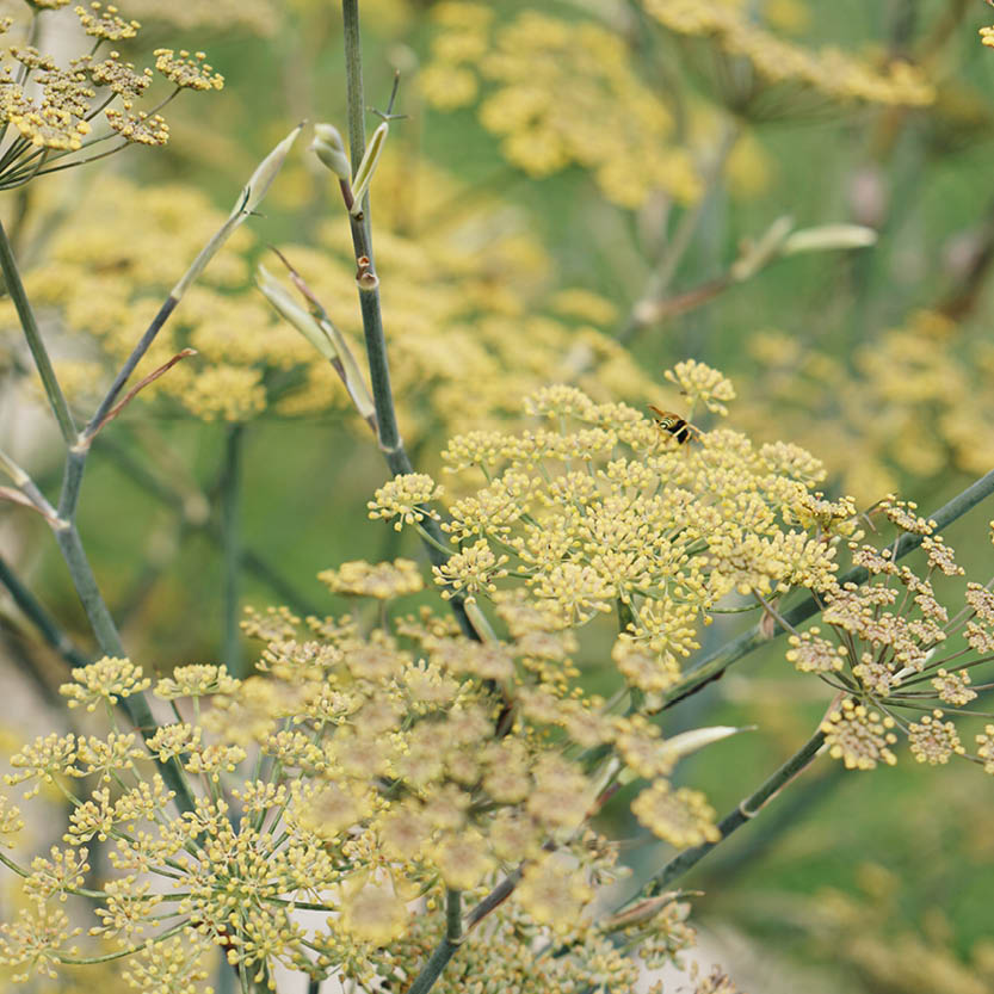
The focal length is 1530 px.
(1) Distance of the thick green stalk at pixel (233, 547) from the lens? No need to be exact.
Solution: 49 cm
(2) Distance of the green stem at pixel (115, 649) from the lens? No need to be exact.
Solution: 37 cm
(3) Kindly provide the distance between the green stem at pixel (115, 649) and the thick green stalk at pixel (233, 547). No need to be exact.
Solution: 12 cm
